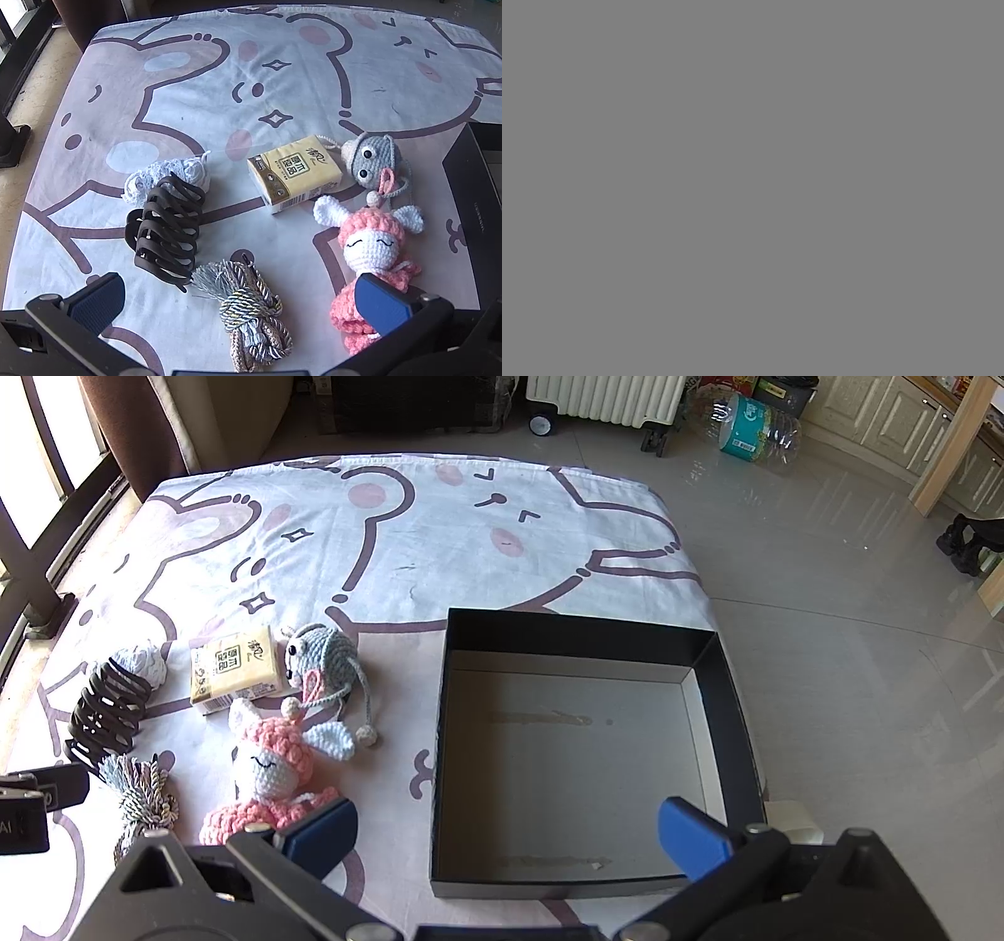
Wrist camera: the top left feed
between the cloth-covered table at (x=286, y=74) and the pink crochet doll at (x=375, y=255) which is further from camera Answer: The cloth-covered table.
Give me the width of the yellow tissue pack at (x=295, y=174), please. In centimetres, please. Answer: 7.9 centimetres, roughly.
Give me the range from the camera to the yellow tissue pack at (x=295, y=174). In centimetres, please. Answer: Approximately 31.4 centimetres.
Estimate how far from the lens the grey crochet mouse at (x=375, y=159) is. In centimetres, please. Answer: I'd estimate 29.7 centimetres.
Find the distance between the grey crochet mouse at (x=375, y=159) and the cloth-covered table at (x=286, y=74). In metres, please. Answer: ~0.188 metres
